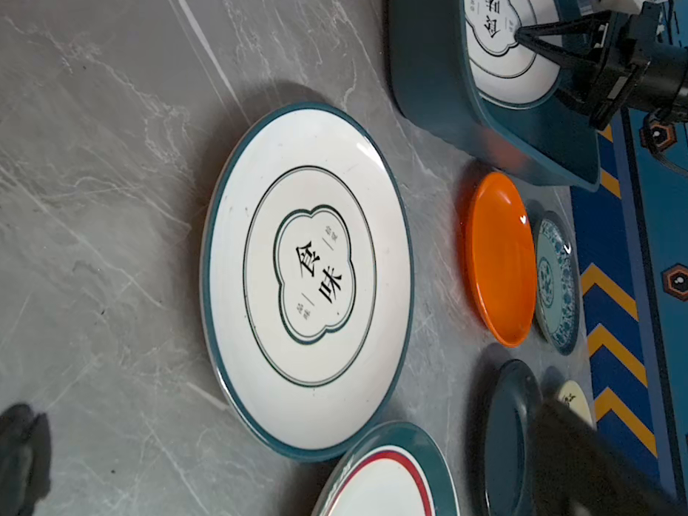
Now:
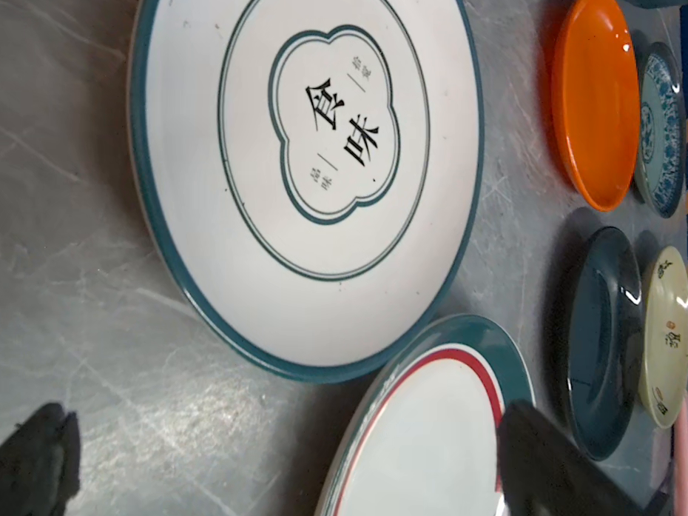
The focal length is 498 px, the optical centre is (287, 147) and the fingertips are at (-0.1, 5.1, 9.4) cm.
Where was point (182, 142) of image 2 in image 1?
[222, 283]
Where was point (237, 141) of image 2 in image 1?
[253, 283]
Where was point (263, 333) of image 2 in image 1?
[265, 417]
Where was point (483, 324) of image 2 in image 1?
[414, 430]
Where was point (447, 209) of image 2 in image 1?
[388, 338]
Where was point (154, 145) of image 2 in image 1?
[210, 285]
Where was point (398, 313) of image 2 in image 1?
[353, 414]
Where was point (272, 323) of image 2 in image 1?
[270, 411]
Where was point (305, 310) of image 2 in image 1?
[291, 405]
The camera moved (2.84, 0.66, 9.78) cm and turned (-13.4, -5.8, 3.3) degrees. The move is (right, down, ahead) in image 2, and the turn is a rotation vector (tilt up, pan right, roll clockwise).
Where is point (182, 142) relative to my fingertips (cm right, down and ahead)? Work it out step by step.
Match in image 1: (222, 283)
Lens distortion: small
Without the rotation = (222, 283) rotated by (13.4, 5.8, -3.3) degrees = (279, 165)
Disparity in x = 279 - 182 = 97 px
Pixels from centre = 279 - 287 = -8 px
Depth = (focal length · move right - pixels from centre · move ahead) / disparity = (498 · 2.84 - (-8) · 9.78) / 97 = (1414.32 - (-78.24)) / 97 = 1492.56 / 97 = 15.4 cm
Right of the camera = (x - centre x) · depth / focal length = (182 - 287) · 15.4 / 498 = -3.2 cm
Down from the camera = (y - centre y) · depth / focal length = (142 - 147) · 15.4 / 498 = -0.2 cm
Offset = (right, down, depth) - fingertips = (-3.2, -0.2, 15.4) - (-0.1, 5.1, 9.4) = (-3.1, -5.3, 6.0) cm
Between the fingers? no
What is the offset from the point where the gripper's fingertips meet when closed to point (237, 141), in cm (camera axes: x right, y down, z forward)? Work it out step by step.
Match in image 1: (253, 283)
Lens distortion: small
Without the rotation = (253, 283) rotated by (13.4, 5.8, -3.3) degrees = (308, 163)
Disparity in x = 308 - 237 = 71 px
Pixels from centre = 308 - 287 = 21 px
Depth = (focal length · move right - pixels from centre · move ahead) / disparity = (498 · 2.84 - 21 · 9.78) / 71 = (1414.32 - 205.38) / 71 = 1208.94 / 71 = 17.0 cm
Right of the camera = (x - centre x) · depth / focal length = (237 - 287) · 17.0 / 498 = -1.7 cm
Down from the camera = (y - centre y) · depth / focal length = (141 - 147) · 17.0 / 498 = -0.2 cm
Offset = (right, down, depth) - fingertips = (-1.7, -0.2, 17.0) - (-0.1, 5.1, 9.4) = (-1.6, -5.3, 7.6) cm
Between the fingers? no
